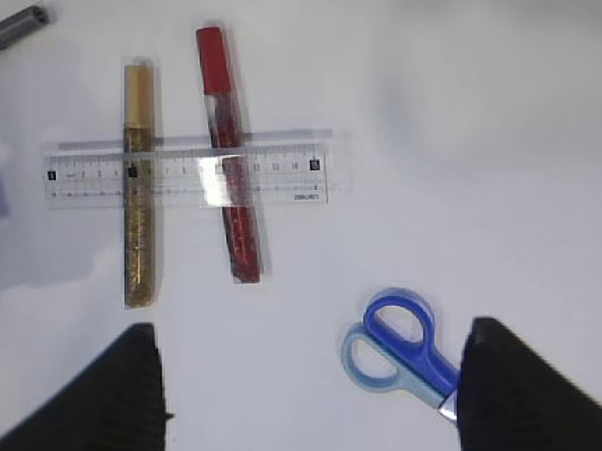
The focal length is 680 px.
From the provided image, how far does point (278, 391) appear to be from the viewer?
368 mm

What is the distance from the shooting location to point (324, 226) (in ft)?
1.126

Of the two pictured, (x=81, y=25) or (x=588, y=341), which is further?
(x=81, y=25)

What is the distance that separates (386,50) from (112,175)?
16.0cm

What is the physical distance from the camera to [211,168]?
35.0 centimetres

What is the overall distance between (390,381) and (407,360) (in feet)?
0.054

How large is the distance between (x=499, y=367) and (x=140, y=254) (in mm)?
297

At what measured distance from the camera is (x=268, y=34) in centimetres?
33.7

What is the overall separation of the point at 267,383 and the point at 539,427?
295mm

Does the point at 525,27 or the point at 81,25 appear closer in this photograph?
the point at 525,27

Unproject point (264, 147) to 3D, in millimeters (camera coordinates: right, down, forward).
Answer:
(-18, -39, 341)

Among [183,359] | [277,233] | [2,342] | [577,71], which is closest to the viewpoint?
[577,71]

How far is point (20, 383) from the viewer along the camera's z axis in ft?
1.406

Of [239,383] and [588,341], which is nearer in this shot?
[588,341]

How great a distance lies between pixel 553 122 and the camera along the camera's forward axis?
11.77 inches

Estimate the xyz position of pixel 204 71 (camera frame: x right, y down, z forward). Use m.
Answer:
(-0.048, -0.077, 0.341)

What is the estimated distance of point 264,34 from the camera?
33.8 centimetres

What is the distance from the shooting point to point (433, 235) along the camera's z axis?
1.067ft

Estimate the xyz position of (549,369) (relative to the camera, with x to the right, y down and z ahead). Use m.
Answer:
(0.035, 0.020, 0.098)

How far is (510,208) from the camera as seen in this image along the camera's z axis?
12.25 inches

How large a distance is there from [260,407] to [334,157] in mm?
141

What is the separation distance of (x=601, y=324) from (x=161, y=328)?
0.226 m

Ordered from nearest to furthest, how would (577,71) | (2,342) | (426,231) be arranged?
(577,71) → (426,231) → (2,342)
